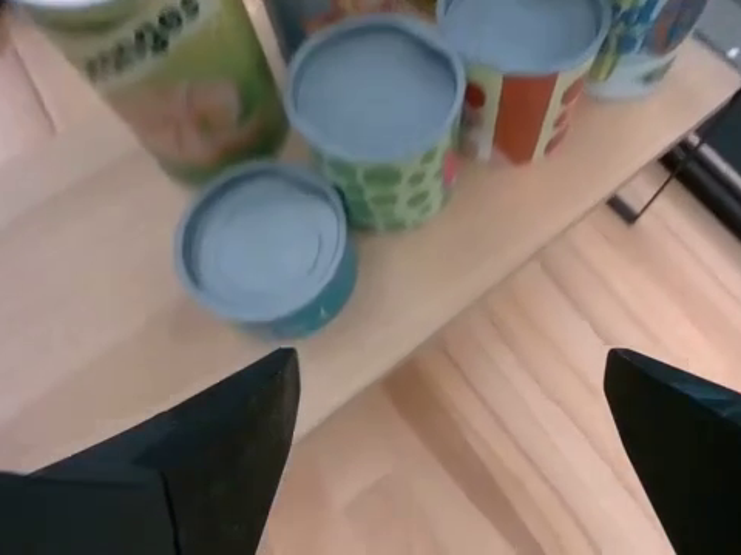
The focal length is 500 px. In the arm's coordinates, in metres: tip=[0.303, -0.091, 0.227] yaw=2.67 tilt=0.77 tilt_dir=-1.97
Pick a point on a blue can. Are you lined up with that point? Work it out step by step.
Blue can: pixel (267, 261)
Going straight down, the gripper lands at: (453, 451)
Error right in the picture ≈ -0.068 m
Error up in the picture ≈ 0.054 m
Picture right, in the arm's axes = (cos(yaw), sin(yaw)) = (cos(2.67), sin(2.67)) = (-0.891, 0.454)
Picture up, in the arm's axes = (-sin(yaw), cos(yaw)) = (-0.454, -0.891)
Move = error right × picture right + error up × picture up = -0.068 × (-0.891, 0.454) + 0.054 × (-0.454, -0.891) = (0.036, -0.079) m
New position = tip + move = (0.303, -0.091) + (0.036, -0.079) = (0.339, -0.170) m
Distance to move = √(0.036² + (-0.079)²) = 0.087 m
Lined up (within 0.02 m)? 0.087 ≥ 0.02, so no
